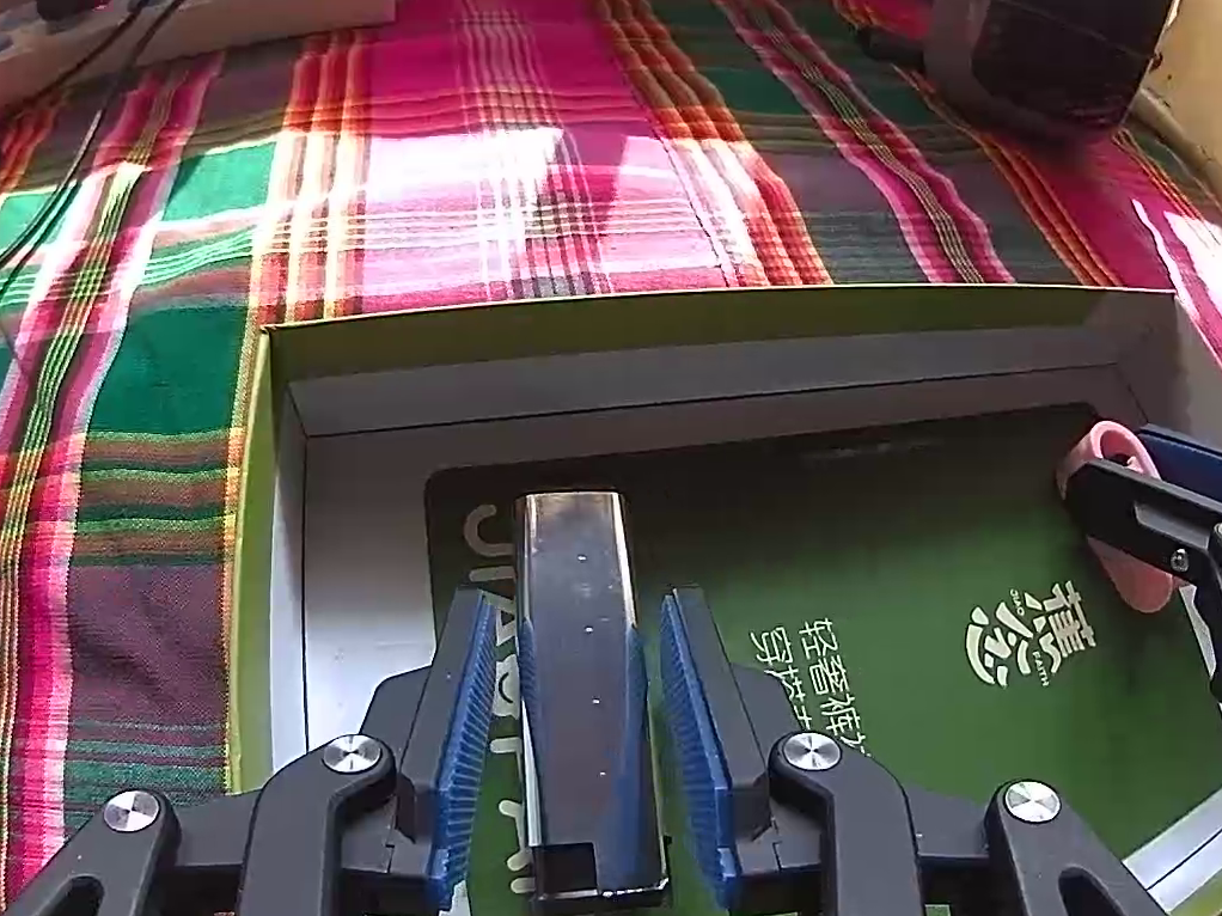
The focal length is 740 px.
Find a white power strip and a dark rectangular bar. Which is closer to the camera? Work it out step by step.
White power strip: pixel (294, 1), depth ≈ 25.7 cm
Dark rectangular bar: pixel (576, 665), depth ≈ 11.9 cm
Compare the depths: 11.9 < 25.7
Closer to the camera: dark rectangular bar
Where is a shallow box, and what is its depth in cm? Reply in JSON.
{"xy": [691, 317], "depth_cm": 14.3}
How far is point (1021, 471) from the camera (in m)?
0.163
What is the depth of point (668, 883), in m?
0.101
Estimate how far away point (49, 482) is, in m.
0.140
